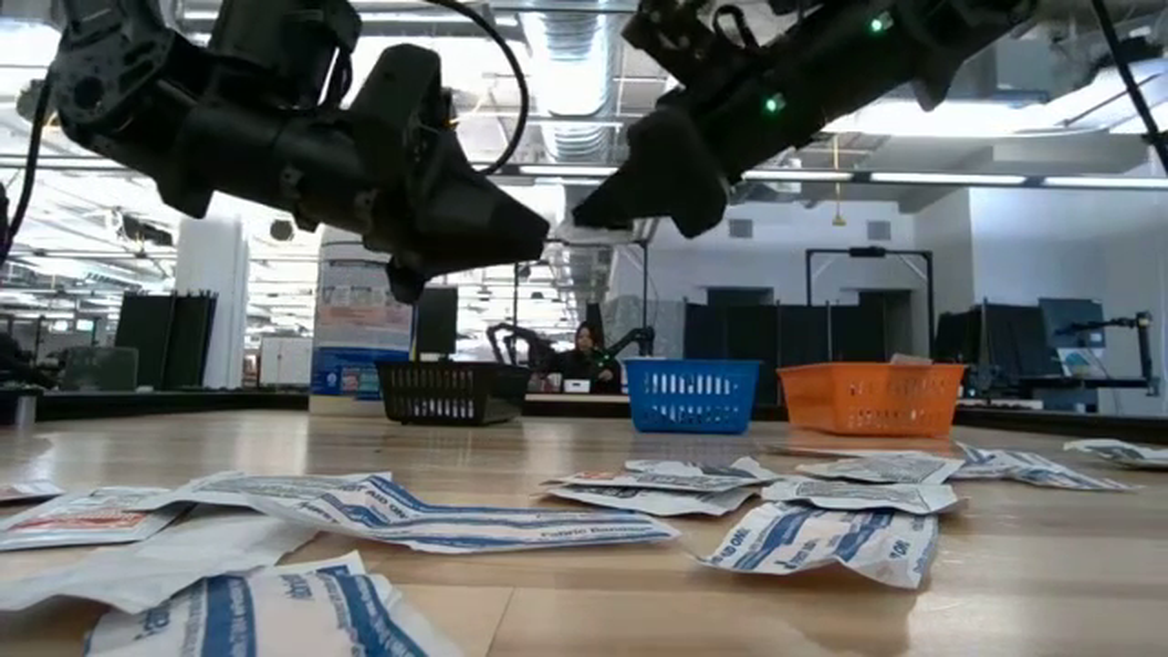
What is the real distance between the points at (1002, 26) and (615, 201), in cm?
21.8
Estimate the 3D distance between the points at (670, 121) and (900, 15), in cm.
12.8
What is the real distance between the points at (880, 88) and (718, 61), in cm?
8.4
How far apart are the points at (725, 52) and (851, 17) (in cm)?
6.1
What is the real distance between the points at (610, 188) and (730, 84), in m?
0.089
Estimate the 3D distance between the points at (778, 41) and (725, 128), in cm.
5.0
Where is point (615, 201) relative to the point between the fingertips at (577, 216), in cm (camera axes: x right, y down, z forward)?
2.4, -0.5, -2.3
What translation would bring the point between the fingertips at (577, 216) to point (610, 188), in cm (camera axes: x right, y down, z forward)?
2.0, -1.2, -2.7
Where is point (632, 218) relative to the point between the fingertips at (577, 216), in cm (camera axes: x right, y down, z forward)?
3.4, 0.5, -2.3
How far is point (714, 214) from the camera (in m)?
0.277
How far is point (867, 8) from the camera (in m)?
0.288
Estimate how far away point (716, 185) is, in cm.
27.4
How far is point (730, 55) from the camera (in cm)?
31.2
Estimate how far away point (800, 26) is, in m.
0.306
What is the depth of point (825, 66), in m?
0.297
